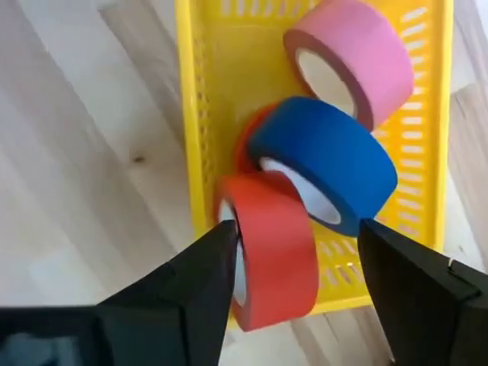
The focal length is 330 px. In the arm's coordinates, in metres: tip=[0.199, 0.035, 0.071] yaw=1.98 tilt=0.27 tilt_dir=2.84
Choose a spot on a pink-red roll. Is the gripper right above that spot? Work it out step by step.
Pink-red roll: at (357, 55)
Spot straight below the gripper: (306, 238)
Offset right in the picture ≈ 0.023 m
Offset up in the picture ≈ 0.062 m
Picture right, in the arm's axes = (cos(yaw), sin(yaw)) = (cos(1.98), sin(1.98)) = (-0.398, 0.917)
Picture up, in the arm's axes = (-sin(yaw), cos(yaw)) = (-0.917, -0.398)
Move = offset right × picture right + offset up × picture up = 0.023 × (-0.398, 0.917) + 0.062 × (-0.917, -0.398) = (-0.066, -0.004) m
New position = tip + move = (0.199, 0.035) + (-0.066, -0.004) = (0.133, 0.031) m
Length of the move = √((-0.066)² + (-0.004)²) = 0.066 m
Lined up (within 0.02 m)? 0.066 ≥ 0.02, so no
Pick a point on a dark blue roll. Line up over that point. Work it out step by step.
Dark blue roll: at (331, 153)
Spot straight below the gripper: (306, 238)
Offset right in the picture ≈ 0.010 m
Offset up in the picture ≈ 0.027 m
Picture right, in the arm's axes = (cos(yaw), sin(yaw)) = (cos(1.98), sin(1.98)) = (-0.398, 0.917)
Picture up, in the arm's axes = (-sin(yaw), cos(yaw)) = (-0.917, -0.398)
Move = offset right × picture right + offset up × picture up = 0.010 × (-0.398, 0.917) + 0.027 × (-0.917, -0.398) = (-0.029, -0.002) m
New position = tip + move = (0.199, 0.035) + (-0.029, -0.002) = (0.170, 0.033) m
Length of the move = √((-0.029)² + (-0.002)²) = 0.029 m
Lined up before the move (within 0.02 m)? 0.029 ≥ 0.02, so no
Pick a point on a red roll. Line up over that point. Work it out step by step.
Red roll: at (270, 255)
Spot straight below the gripper: (306, 238)
Offset right in the picture ≈ -0.013 m
Offset up in the picture ≈ -0.004 m
Picture right, in the arm's axes = (cos(yaw), sin(yaw)) = (cos(1.98), sin(1.98)) = (-0.398, 0.917)
Picture up, in the arm's axes = (-sin(yaw), cos(yaw)) = (-0.917, -0.398)
Move = offset right × picture right + offset up × picture up = -0.013 × (-0.398, 0.917) + (-0.004) × (-0.917, -0.398) = (0.009, -0.010) m
New position = tip + move = (0.199, 0.035) + (0.009, -0.010) = (0.208, 0.025) m
Length of the move = √(0.009² + (-0.010)²) = 0.013 m
Lined up before the move (within 0.02 m)? 0.013 < 0.02, so yes
